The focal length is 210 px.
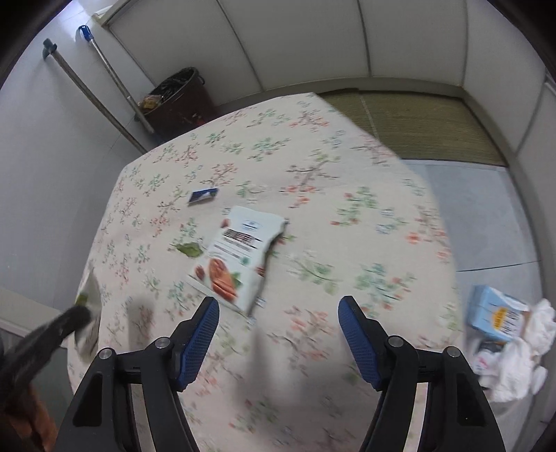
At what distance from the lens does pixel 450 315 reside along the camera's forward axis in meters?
0.126

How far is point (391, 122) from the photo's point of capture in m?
0.529

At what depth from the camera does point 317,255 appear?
18.3 centimetres

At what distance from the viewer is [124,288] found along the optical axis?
0.249 metres

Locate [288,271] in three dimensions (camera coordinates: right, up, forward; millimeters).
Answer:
(8, -24, 186)

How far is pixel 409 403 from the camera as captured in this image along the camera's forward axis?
0.138 ft

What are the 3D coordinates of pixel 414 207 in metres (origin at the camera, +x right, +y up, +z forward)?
(0.126, 0.035, 0.170)

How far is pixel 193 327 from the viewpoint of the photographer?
84mm

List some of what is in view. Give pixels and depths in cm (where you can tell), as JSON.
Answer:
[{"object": "small packet", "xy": [240, 257], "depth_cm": 18.7}, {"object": "white bag", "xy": [514, 361]}, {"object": "blue box", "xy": [492, 315]}]

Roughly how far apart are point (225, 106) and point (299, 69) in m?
0.331

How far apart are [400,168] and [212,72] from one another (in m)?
0.745

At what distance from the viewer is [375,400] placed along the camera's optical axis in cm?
12.2

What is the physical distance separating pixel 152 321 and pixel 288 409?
0.589 ft

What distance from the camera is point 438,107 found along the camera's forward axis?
1.641 ft

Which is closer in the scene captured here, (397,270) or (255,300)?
(397,270)

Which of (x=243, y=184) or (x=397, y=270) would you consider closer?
(x=397, y=270)

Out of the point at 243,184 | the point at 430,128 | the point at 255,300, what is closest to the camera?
the point at 255,300

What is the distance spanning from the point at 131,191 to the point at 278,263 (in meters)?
0.329
